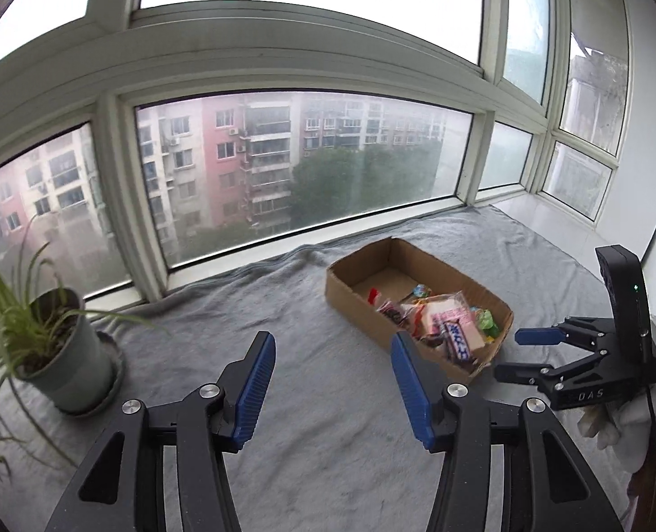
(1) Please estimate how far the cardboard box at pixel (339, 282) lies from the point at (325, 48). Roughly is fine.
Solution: Around 337 mm.
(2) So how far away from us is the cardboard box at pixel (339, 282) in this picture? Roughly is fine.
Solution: The camera is 375 mm from the cardboard box at pixel (339, 282).
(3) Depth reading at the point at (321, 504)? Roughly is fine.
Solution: Estimated at 195 mm.
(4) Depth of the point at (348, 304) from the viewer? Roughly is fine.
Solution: Estimated at 378 mm.
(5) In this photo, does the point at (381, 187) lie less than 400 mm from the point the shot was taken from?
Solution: No.
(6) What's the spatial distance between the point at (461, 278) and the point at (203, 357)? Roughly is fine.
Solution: Roughly 401 mm in a straight line.
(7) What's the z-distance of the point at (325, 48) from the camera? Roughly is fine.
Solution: 302 mm, roughly.
